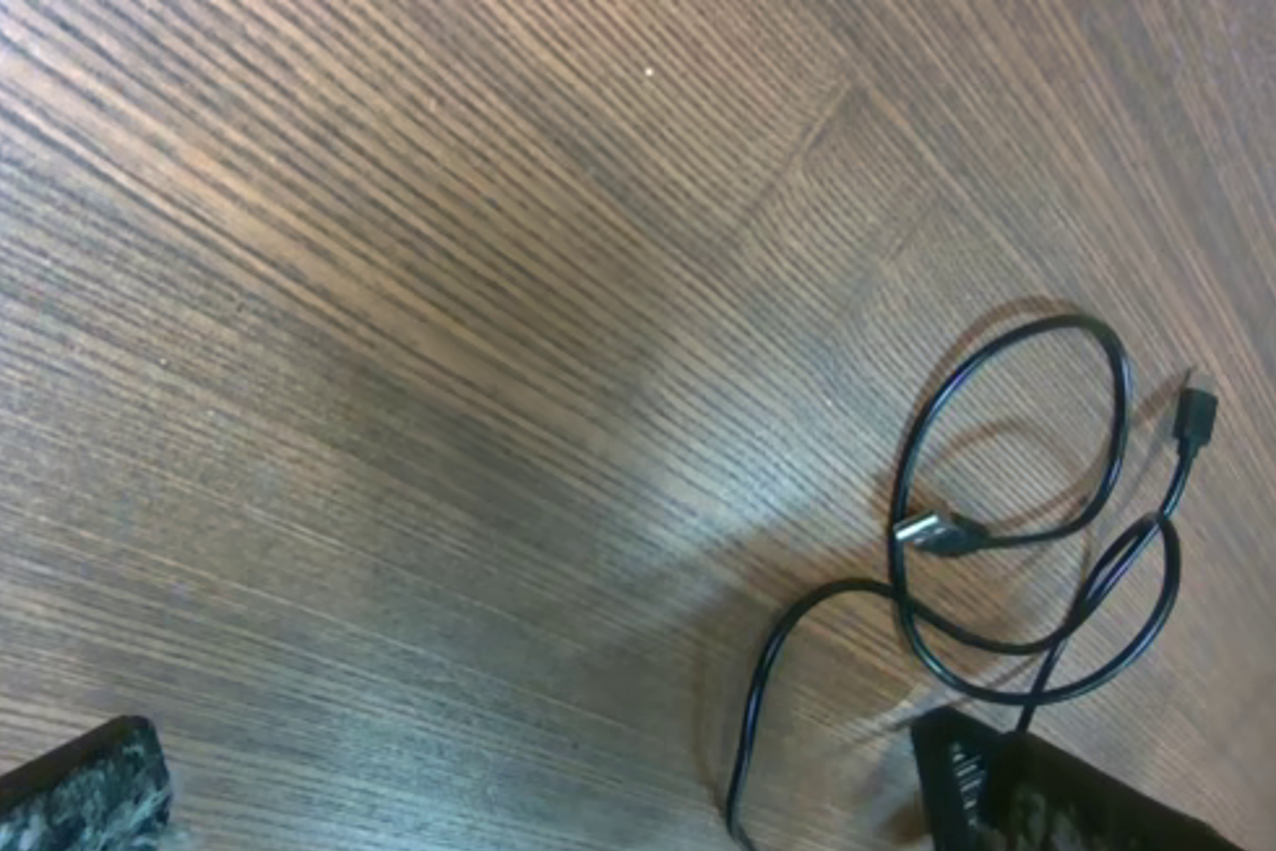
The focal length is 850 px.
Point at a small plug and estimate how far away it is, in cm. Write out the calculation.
Position in the image: (1196, 402)
Edge pixels: (1190, 449), (1202, 377)
Size in the image = √((1202 − 1190)² + (449 − 377)²) = 73 px
Actual size ≈ 2.3 cm
Depth = focal length × actual size ÷ size in the image = 850 × 2.3 ÷ 73 = 26.8 cm
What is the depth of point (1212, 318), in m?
0.256
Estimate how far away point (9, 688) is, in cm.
14.8
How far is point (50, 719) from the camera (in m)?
0.154
